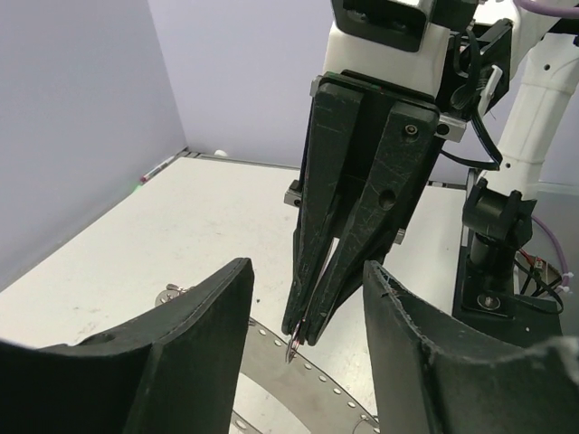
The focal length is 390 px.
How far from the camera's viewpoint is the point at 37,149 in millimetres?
750

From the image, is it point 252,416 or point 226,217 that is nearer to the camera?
point 252,416

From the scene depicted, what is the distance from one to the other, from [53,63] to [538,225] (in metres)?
0.921

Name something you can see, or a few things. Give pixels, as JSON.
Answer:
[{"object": "reddish glint", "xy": [294, 349]}]

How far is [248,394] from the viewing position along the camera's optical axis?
471mm

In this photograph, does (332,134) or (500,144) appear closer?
(332,134)

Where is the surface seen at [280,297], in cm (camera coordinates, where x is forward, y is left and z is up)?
(59.7, 1.3, -12.3)

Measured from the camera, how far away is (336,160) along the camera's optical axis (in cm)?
18.9

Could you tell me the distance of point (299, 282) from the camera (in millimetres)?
193

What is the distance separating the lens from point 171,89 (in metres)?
1.032

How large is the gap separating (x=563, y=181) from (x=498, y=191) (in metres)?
0.388

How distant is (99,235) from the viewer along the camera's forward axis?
2.601ft

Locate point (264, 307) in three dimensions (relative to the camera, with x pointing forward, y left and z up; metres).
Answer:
(0.584, 0.036, -0.135)

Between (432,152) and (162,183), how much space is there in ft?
2.740

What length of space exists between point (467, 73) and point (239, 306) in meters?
0.154

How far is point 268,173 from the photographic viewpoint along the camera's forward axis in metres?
0.923

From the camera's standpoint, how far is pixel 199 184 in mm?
914
